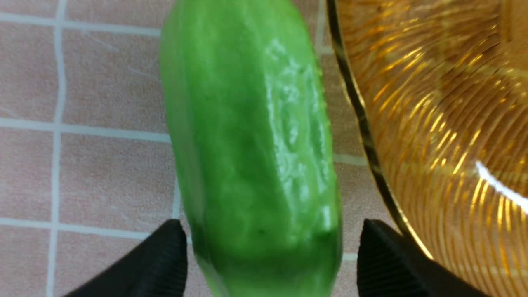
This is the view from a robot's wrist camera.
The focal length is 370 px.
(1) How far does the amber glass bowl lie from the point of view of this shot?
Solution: Approximately 0.145 m.
